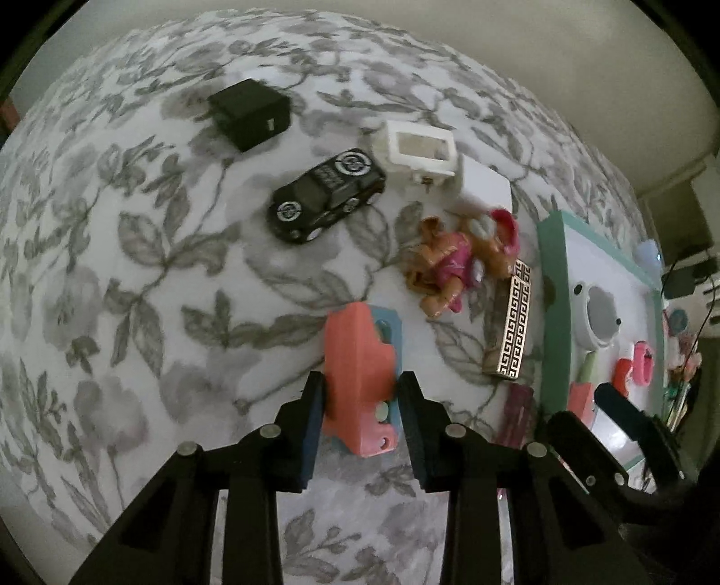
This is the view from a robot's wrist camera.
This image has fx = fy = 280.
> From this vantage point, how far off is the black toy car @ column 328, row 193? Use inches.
Roughly 5.1 in from the viewpoint.
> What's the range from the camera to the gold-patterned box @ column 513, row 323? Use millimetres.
152 mm.
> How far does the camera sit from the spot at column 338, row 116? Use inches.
It's 6.8 in away.
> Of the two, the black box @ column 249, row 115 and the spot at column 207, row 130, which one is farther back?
The more distant is the spot at column 207, row 130.
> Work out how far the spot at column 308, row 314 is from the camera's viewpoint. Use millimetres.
About 141 mm from the camera.
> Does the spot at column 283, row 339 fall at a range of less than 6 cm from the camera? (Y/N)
N.
